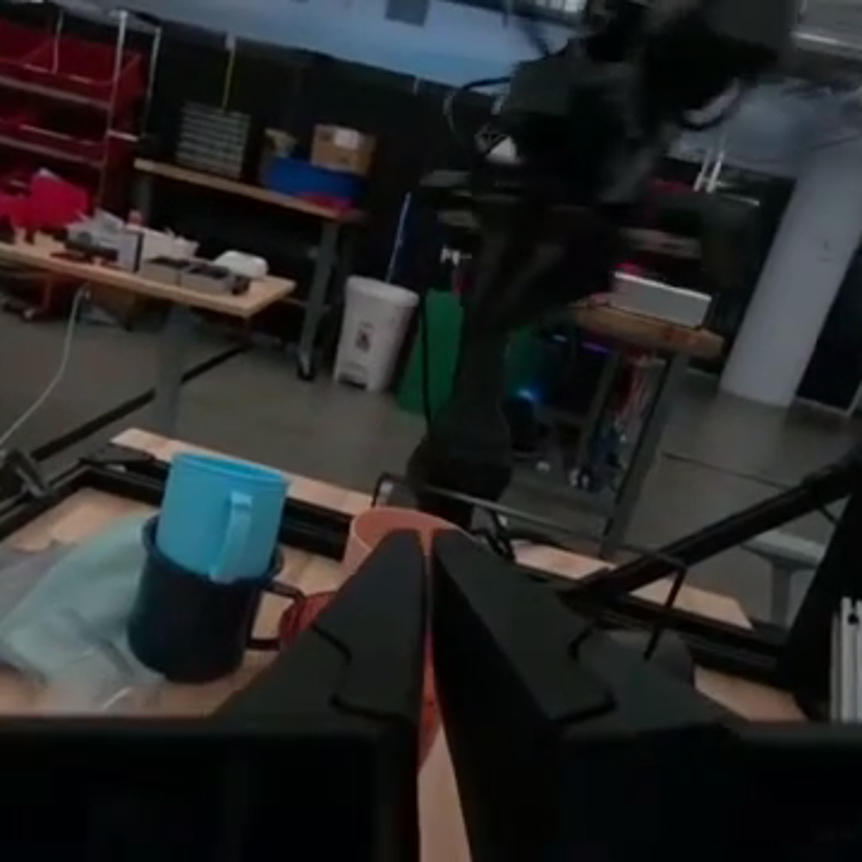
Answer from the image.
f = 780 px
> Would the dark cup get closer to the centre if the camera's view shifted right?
No
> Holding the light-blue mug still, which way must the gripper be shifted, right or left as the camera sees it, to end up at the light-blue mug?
Left
